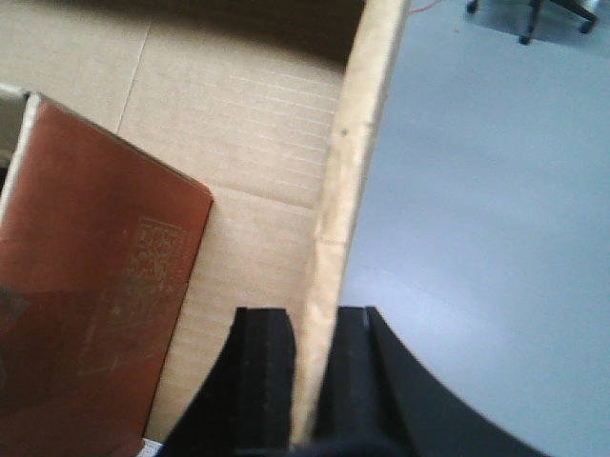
Prompt: For this image, determine the depth of the cardboard box wall @ (357, 143).
1: 7 cm 2: 17 cm 3: 11 cm 4: 26 cm
Response: 3

Prompt: How far from the camera would you say pixel (122, 190) is?
1: 20 cm 2: 9 cm 3: 6 cm 4: 14 cm
Response: 1

Prompt: Along the viewing direction, how far away is the reddish-brown flat pack @ (96, 315)?
1: 11 cm 2: 21 cm
Response: 2

Prompt: What's the depth to pixel (94, 180)?
1: 38 cm 2: 4 cm 3: 9 cm 4: 18 cm
Response: 4

Prompt: Note to self: check how much farther pixel (282, 209) is from the camera than pixel (112, 358).
1: 8 cm 2: 5 cm 3: 14 cm 4: 3 cm
Response: 2

Prompt: distance from camera to pixel (318, 174)?
1: 6 cm 2: 3 cm 3: 12 cm 4: 27 cm
Response: 4

Prompt: Compute the depth of pixel (38, 139) in camera coordinates.
1: 29 cm 2: 8 cm 3: 15 cm 4: 56 cm
Response: 3

